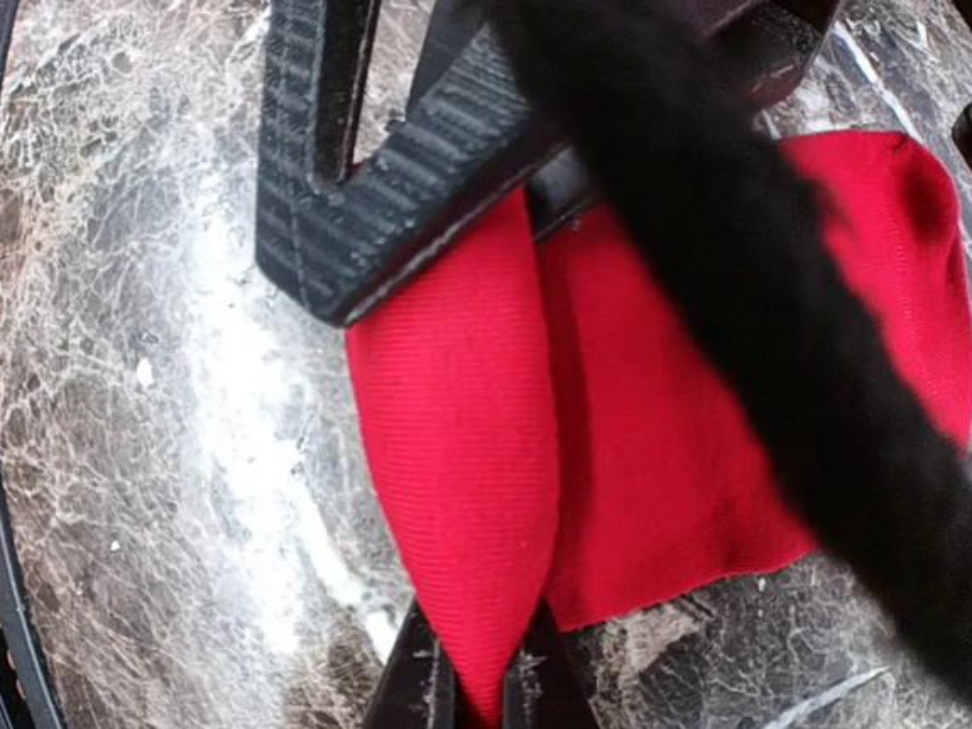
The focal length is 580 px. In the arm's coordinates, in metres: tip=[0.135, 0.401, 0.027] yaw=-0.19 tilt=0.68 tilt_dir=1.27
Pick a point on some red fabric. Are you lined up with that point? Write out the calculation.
Red fabric: pixel (573, 477)
Where the gripper would land if it went straight down: (479, 614)
Error right in the picture ≈ 0.016 m
Error up in the picture ≈ 0.019 m
Picture right, in the arm's axes = (cos(yaw), sin(yaw)) = (cos(-0.19), sin(-0.19)) = (0.982, -0.189)
Picture up, in the arm's axes = (-sin(yaw), cos(yaw)) = (0.189, 0.982)
Move = error right · picture right + error up · picture up = 0.016 · (0.982, -0.189) + 0.019 · (0.189, 0.982) = (0.019, 0.016) m
New position = tip + move = (0.135, 0.401) + (0.019, 0.016) = (0.154, 0.417) m
Length of the move = √(0.019² + 0.016²) = 0.025 m
Lined up (within 0.02 m)? 0.025 ≥ 0.02, so no
